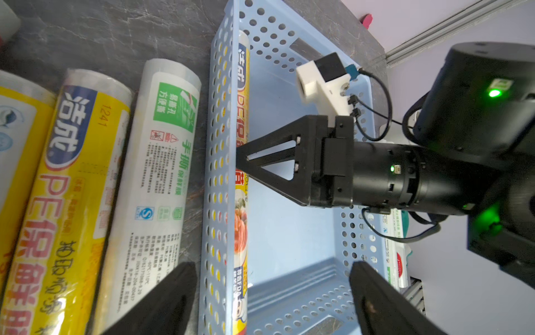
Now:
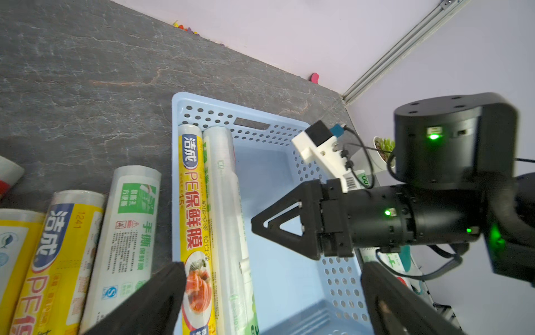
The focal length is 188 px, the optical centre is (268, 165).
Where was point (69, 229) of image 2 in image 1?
[92, 124]
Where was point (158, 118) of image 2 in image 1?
[196, 9]
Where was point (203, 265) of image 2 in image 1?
[243, 206]
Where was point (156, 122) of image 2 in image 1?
[192, 13]
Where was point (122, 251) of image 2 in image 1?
[159, 169]
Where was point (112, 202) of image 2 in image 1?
[146, 104]
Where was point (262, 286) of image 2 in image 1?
[283, 235]
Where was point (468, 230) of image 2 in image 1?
moved
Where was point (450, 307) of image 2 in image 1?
[420, 281]
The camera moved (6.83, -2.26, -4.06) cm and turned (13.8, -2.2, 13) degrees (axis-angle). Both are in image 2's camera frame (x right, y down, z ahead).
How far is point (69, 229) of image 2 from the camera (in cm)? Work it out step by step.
Same point in image 1: (92, 124)
Lens distortion: small
Corrected for the turn = (92, 124) rotated by (-13.8, 2.2, -13) degrees = (105, 208)
Shift in x = 105 - 69 = 36 px
Pixels from centre = 105 - 268 = -163 px
Depth = (focal length * move right - pixels from centre * move ahead) / shift = (188 * 6.83 - (-163) * (-4.06)) / 36 = (1284.04 - 661.78) / 36 = 622.26 / 36 = 17.3 cm
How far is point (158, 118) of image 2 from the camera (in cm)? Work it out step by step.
Same point in image 1: (196, 9)
Lens distortion: small, but non-square pixels can throw off triangulation
Estimated depth: about 30.2 cm
